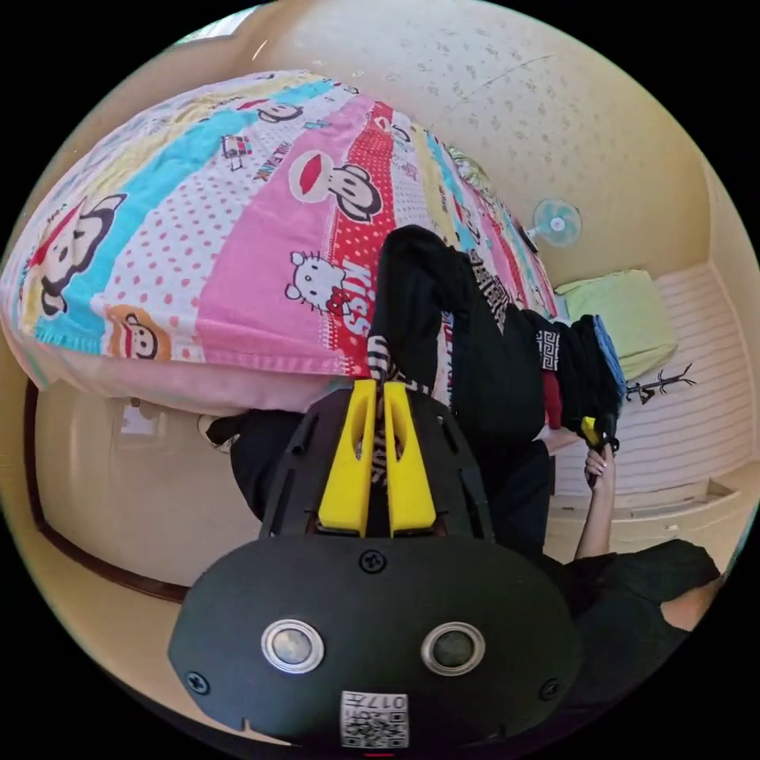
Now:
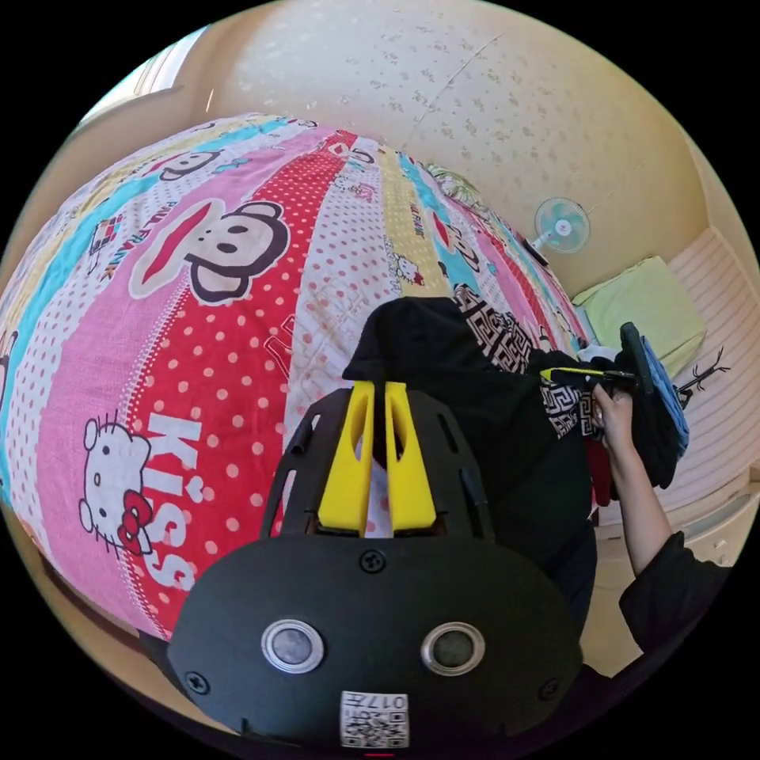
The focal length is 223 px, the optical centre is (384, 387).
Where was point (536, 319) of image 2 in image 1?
[516, 288]
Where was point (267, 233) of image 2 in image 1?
[367, 190]
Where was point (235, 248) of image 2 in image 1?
[354, 194]
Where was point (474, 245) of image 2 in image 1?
[478, 225]
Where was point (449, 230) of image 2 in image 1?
[462, 210]
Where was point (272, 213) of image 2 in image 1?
[365, 176]
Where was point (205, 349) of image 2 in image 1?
[361, 241]
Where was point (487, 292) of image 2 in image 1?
[483, 259]
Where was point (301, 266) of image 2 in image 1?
[393, 216]
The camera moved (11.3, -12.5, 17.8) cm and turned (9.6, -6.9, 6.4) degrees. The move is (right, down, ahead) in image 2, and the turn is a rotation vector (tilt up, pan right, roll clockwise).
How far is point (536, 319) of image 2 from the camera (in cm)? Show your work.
In image 1: (516, 288)
Lens distortion: too large to triangulate
Estimated depth ≈ 51.4 cm
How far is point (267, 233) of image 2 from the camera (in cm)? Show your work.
In image 1: (367, 190)
Lens distortion: too large to triangulate
Estimated depth ≈ 20.4 cm
